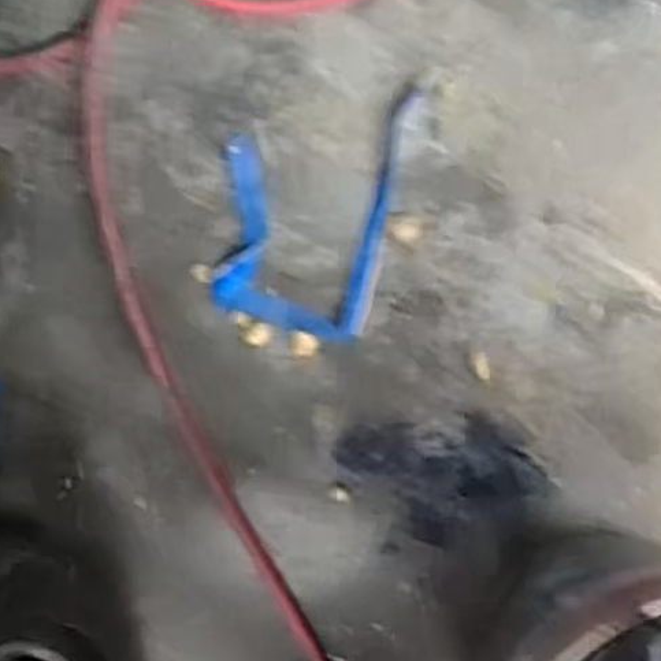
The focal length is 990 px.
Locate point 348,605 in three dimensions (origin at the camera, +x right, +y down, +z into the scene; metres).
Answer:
(0.017, 0.264, 0.935)

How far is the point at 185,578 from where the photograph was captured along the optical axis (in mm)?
944

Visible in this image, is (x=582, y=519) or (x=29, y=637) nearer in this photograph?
(x=29, y=637)

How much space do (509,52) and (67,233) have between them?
0.456m

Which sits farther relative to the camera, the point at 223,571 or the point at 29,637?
the point at 223,571

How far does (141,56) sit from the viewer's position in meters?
0.956

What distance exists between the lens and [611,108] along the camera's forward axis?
0.949 meters

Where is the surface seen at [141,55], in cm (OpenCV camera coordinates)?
(-18.0, -26.0, 95.6)

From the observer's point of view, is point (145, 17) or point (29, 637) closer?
point (29, 637)

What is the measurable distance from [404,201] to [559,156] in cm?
14.7

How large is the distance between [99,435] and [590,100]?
1.837 ft

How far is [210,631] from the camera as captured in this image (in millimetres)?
938

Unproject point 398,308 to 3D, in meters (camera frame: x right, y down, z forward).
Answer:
(0.064, -0.020, 0.949)

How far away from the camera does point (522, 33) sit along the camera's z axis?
37.77 inches

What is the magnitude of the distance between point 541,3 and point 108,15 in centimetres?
40.5

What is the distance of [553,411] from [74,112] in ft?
1.768

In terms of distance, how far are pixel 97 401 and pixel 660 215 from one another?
1.821ft

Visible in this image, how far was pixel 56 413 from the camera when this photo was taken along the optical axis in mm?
954

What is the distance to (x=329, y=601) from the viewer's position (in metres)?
0.935

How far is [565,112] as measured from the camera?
0.945 meters

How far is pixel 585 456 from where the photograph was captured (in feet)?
2.999
